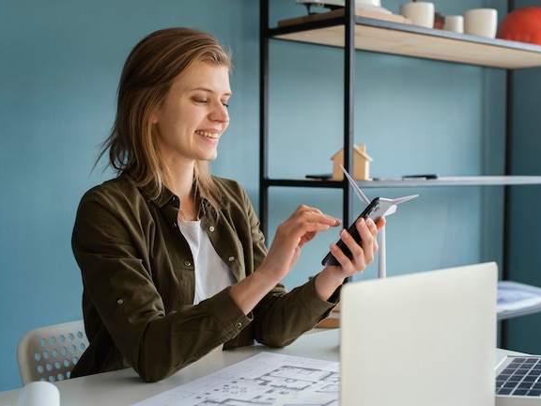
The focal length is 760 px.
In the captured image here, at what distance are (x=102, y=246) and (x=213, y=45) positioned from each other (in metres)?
0.50

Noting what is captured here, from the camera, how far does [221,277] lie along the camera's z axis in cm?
164

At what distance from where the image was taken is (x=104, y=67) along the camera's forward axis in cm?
233

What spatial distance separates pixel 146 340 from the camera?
4.33 feet

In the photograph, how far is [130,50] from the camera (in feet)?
7.83

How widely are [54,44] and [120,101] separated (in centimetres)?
66

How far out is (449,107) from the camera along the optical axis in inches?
129

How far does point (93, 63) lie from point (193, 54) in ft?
2.67

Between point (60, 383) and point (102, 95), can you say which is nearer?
point (60, 383)

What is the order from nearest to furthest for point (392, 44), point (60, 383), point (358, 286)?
1. point (358, 286)
2. point (60, 383)
3. point (392, 44)

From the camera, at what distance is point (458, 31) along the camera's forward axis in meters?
2.69

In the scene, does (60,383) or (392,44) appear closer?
(60,383)

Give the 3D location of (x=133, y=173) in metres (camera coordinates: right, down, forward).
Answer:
(-0.29, -0.06, 1.61)

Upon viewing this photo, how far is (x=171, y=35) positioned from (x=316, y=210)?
1.80ft

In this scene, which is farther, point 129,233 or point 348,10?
point 348,10

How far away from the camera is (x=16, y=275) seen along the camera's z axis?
218cm

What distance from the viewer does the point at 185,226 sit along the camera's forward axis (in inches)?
64.1

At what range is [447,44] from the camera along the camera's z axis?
2.76 meters

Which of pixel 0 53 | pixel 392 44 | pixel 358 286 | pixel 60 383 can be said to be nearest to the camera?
pixel 358 286

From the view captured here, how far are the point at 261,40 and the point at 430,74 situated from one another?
91 centimetres

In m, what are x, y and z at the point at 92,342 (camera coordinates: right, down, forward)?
(-0.36, 0.28, 1.54)

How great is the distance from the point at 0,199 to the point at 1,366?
48cm

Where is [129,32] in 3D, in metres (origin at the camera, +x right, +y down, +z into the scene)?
(-0.44, -0.53, 2.38)
